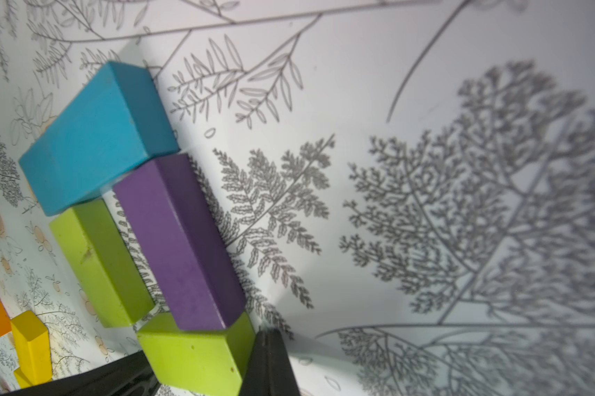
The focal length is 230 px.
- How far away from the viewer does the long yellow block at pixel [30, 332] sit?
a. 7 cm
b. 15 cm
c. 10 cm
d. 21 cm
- d.
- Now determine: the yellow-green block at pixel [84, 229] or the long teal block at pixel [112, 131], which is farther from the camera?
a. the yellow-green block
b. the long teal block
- a.
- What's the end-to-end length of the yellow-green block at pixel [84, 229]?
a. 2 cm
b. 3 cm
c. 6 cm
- c.
